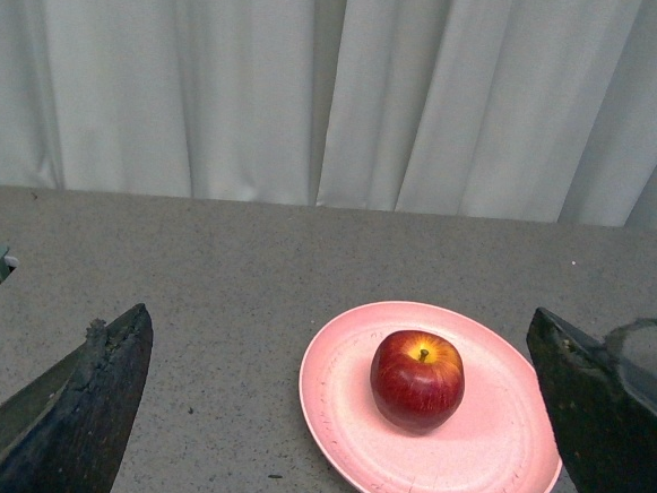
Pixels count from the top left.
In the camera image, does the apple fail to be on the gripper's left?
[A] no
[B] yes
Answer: B
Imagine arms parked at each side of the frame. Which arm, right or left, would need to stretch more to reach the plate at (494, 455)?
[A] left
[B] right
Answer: A
